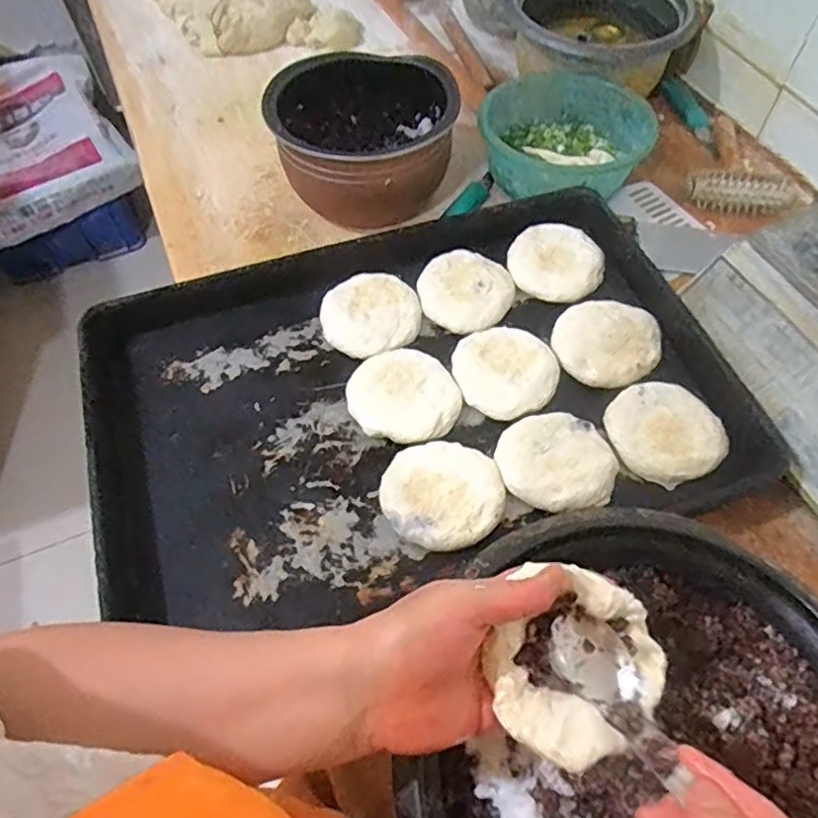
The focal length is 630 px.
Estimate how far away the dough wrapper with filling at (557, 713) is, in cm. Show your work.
Edge pixels: (573, 565), (573, 773)
True size ≈ 11.3 cm
Size in pixels = 773 − 565 = 208 px
Distance from the camera = focal length × true size / size in pixels = 630 × 11.3 / 208 = 34.2 cm
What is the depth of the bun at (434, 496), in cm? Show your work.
Edge pixels: (378, 496), (506, 496)
True size ≈ 11.6 cm
Size in pixels = 506 − 378 = 128 px
Distance from the camera = focal length × true size / size in pixels = 630 × 11.6 / 128 = 57.1 cm
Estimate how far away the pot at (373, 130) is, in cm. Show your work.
Edge pixels: (260, 108), (460, 108)
True size ≈ 25.1 cm
Size in pixels = 460 − 260 = 200 px
Distance from the camera = focal length × true size / size in pixels = 630 × 25.1 / 200 = 79.1 cm
